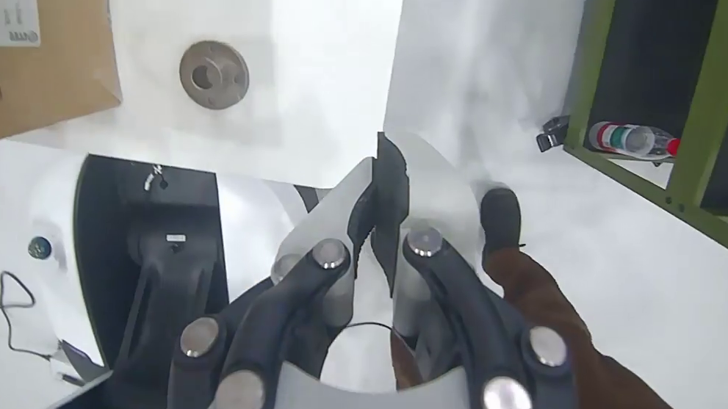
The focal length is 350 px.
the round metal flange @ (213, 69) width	5.3 cm
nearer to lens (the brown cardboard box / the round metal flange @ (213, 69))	The brown cardboard box
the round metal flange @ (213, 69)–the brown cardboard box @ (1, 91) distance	12.6 cm
